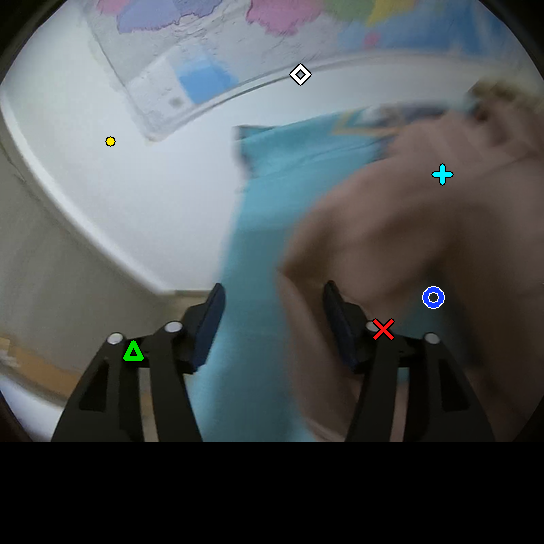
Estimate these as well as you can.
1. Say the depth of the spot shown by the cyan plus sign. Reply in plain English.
The camera's distance to the spot shown by the cyan plus sign comes out to 5.6 inches.
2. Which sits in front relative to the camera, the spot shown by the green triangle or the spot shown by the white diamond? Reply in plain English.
When the spot shown by the green triangle and the spot shown by the white diamond are compared by distance to the camera, the closer is the spot shown by the green triangle.
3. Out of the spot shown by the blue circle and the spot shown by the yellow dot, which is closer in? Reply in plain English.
Out of the spot shown by the blue circle and the spot shown by the yellow dot, closest to the camera is the spot shown by the blue circle.
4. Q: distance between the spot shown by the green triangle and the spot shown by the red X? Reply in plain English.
Going straight from the spot shown by the green triangle to the spot shown by the red X covers 4.0 inches.
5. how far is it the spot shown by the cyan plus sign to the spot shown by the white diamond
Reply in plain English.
Measured in 3D, the distance from the spot shown by the cyan plus sign to the spot shown by the white diamond is 10.9 inches.
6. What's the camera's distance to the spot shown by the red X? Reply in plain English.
Looking through the camera, the spot shown by the red X is about 2.7 inches away.
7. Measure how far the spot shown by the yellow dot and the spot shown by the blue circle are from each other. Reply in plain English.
The Euclidean distance from the spot shown by the yellow dot to the spot shown by the blue circle measures 28.5 inches.
